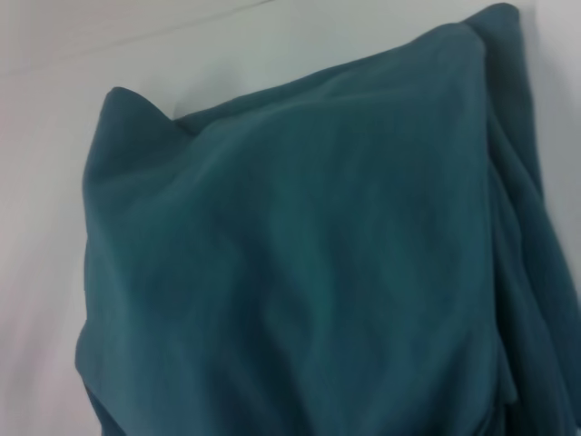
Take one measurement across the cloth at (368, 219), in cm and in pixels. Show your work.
Physical size ≈ 20.7 cm
Edge pixels: (86, 221), (547, 219)
Apparent size = √((547 - 86)² + (221 - 219)²) = 461 px
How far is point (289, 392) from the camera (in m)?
0.206
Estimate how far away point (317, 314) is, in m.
0.209
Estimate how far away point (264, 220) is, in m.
0.231
